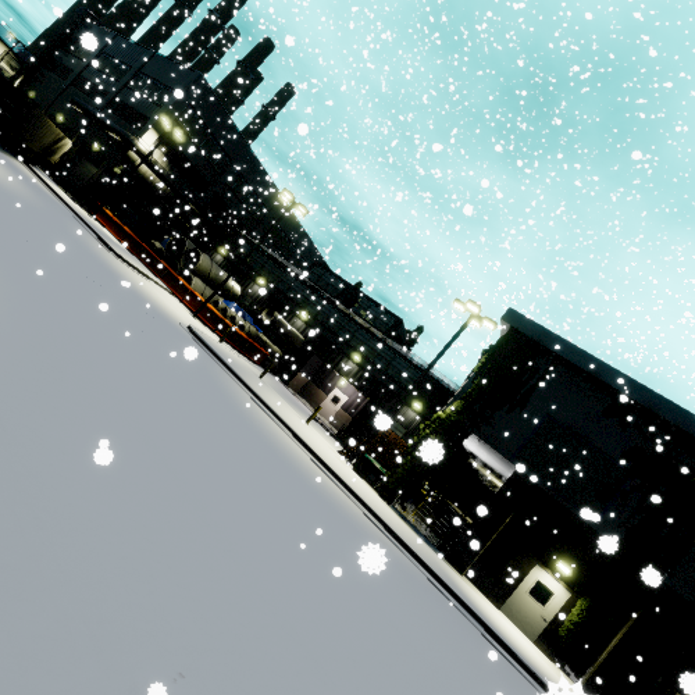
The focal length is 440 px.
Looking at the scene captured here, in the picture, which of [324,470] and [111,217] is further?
[111,217]

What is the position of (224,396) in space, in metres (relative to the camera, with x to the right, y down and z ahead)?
(-4.26, 1.70, 15.12)

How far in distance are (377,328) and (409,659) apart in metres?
30.7

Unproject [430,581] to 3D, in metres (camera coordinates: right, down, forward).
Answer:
(2.64, 7.57, 14.46)

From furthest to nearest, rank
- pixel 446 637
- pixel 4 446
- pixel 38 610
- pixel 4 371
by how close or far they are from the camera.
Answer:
pixel 446 637
pixel 4 371
pixel 4 446
pixel 38 610

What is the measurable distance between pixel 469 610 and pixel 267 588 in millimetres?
10625

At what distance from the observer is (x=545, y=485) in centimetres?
1871

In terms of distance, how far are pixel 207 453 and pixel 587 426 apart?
55.2 feet

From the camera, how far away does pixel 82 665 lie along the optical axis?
3197 millimetres

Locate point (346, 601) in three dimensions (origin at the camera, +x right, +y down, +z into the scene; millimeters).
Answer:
(-32, 4553, 7962)

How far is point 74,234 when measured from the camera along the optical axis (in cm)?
2147

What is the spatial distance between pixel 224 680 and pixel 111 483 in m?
2.69

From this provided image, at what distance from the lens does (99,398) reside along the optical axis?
7.40m

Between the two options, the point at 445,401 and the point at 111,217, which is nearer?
the point at 445,401

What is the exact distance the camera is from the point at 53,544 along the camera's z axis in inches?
155

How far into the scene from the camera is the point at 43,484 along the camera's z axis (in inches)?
179

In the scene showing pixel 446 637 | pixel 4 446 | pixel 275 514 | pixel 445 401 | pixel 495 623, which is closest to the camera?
pixel 4 446

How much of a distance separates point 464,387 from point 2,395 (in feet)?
61.1

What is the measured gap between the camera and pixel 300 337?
35.4 m

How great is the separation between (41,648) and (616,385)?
20.4 metres

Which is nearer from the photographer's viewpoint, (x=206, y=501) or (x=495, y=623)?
(x=206, y=501)

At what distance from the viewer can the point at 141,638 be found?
3804 mm

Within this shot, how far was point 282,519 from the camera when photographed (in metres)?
9.09
